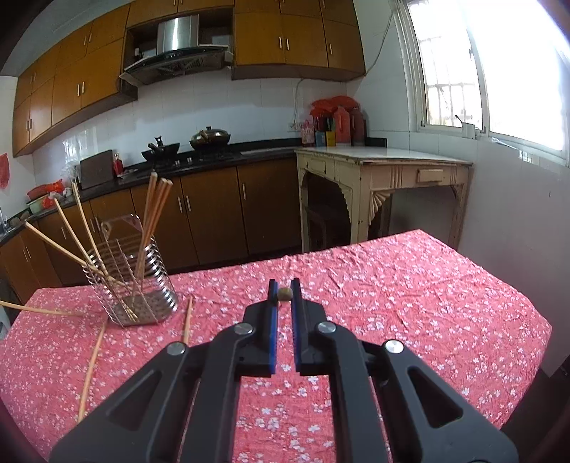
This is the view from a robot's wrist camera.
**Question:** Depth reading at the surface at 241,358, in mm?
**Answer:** 64 mm

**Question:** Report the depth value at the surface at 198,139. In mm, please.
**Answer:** 1323 mm

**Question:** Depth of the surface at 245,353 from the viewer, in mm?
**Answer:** 66 mm

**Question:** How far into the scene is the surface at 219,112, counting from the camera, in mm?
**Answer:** 1576 mm

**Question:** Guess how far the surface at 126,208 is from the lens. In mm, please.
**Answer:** 1162 mm

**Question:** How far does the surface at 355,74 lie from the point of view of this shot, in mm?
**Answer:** 1452 mm

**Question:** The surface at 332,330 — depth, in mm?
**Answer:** 72 mm

